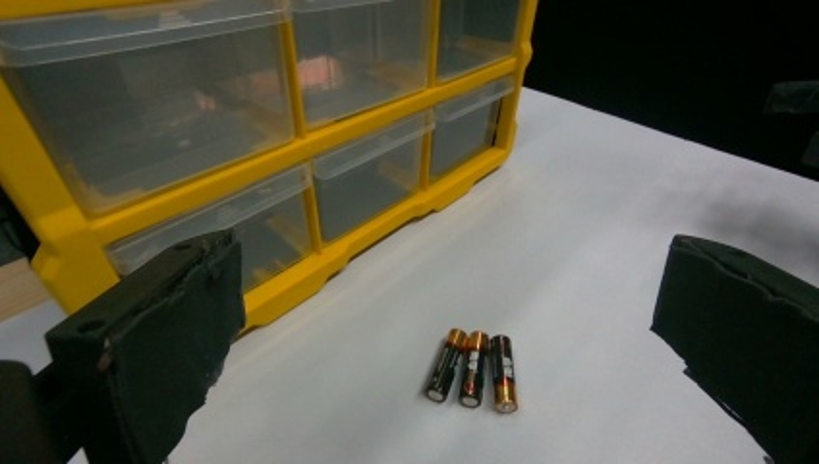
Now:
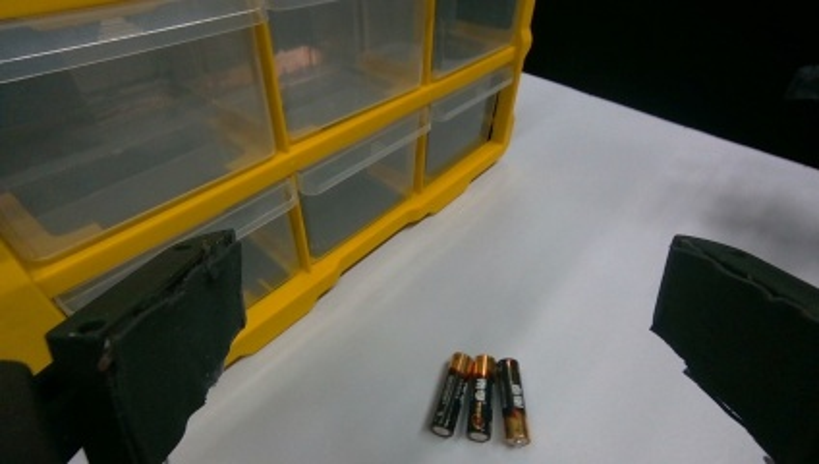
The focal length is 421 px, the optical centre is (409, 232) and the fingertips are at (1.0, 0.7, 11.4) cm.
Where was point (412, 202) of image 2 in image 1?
[417, 197]
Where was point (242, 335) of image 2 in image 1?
[256, 306]
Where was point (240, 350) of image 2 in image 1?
[254, 321]
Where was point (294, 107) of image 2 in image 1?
[313, 105]
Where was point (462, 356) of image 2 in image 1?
[458, 332]
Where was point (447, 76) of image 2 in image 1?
[451, 81]
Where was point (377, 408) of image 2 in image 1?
[377, 375]
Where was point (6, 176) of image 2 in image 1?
[70, 151]
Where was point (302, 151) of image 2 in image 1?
[317, 138]
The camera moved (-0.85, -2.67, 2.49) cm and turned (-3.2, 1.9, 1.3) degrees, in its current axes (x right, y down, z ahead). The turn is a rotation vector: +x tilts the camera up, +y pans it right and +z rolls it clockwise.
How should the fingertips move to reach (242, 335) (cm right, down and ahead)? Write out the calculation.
In image 1: (256, 306)
Lens distortion: small
Corrected for the turn = (256, 306) rotated by (3.2, -1.9, -1.3) degrees = (243, 286)
Shift in y = 286 - 335 = -49 px
Pixels from centre = 286 - 232 = 54 px
Depth = (focal length · move down - pixels from centre · move ahead) / shift = (421 · (-2.67) - 54 · 2.49) / (-49) = (-1124.07 - 134.46) / (-49) = -1258.53 / (-49) = 25.7 cm
Right of the camera = (x - centre x) · depth / focal length = (242 - 409) · 25.7 / 421 = -10.2 cm
Down from the camera = (y - centre y) · depth / focal length = (335 - 232) · 25.7 / 421 = 6.3 cm
From the fingertips = (right, down, depth) - fingertips = (-10.2, 6.3, 25.7) - (1.0, 0.7, 11.4) = (-11.2, 5.6, 14.3) cm
Between the fingers? no
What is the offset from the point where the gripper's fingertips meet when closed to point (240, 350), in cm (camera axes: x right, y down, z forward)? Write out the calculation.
In image 1: (254, 321)
Lens distortion: small
Corrected for the turn = (254, 321) rotated by (3.2, -1.9, -1.3) degrees = (241, 301)
Shift in y = 301 - 350 = -49 px
Pixels from centre = 301 - 232 = 69 px
Depth = (focal length · move down - pixels from centre · move ahead) / shift = (421 · (-2.67) - 69 · 2.49) / (-49) = (-1124.07 - 171.81) / (-49) = -1295.88 / (-49) = 26.4 cm
Right of the camera = (x - centre x) · depth / focal length = (240 - 409) · 26.4 / 421 = -10.6 cm
Down from the camera = (y - centre y) · depth / focal length = (350 - 232) · 26.4 / 421 = 7.4 cm
From the fingertips = (right, down, depth) - fingertips = (-10.6, 7.4, 26.4) - (1.0, 0.7, 11.4) = (-11.6, 6.7, 15.0) cm
Between the fingers? no
